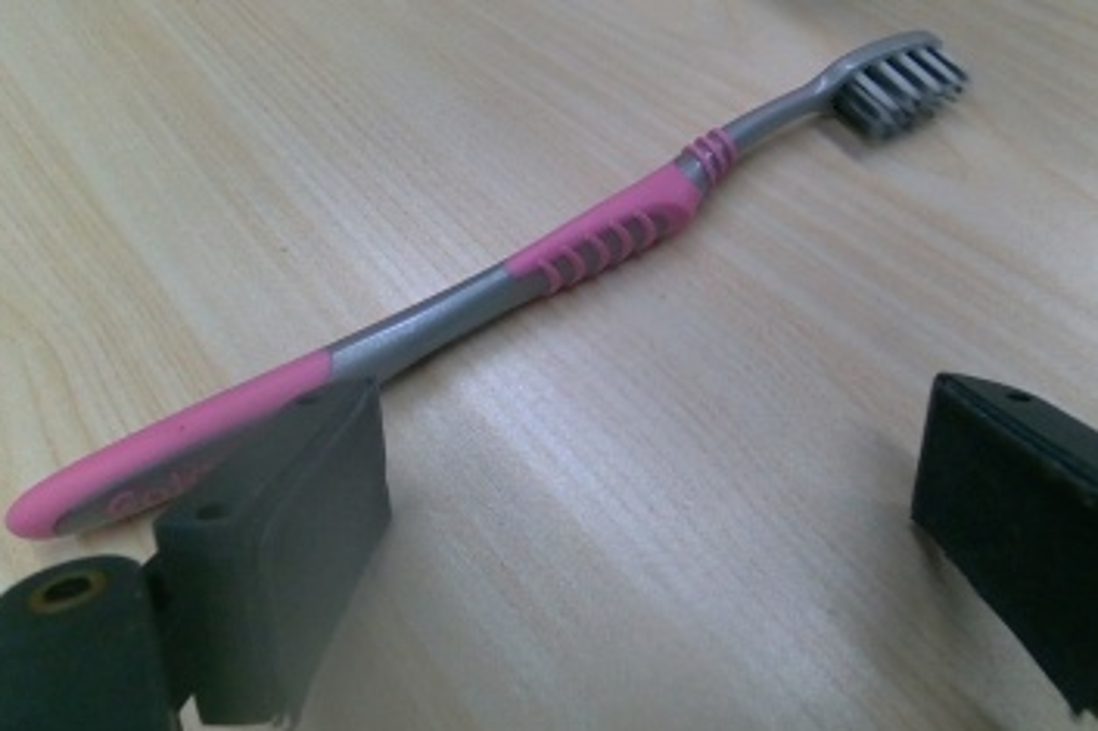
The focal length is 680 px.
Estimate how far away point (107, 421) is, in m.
0.111
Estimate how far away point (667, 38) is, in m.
0.157
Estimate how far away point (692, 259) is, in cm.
12.5
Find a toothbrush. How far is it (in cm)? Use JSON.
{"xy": [891, 82], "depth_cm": 13.4}
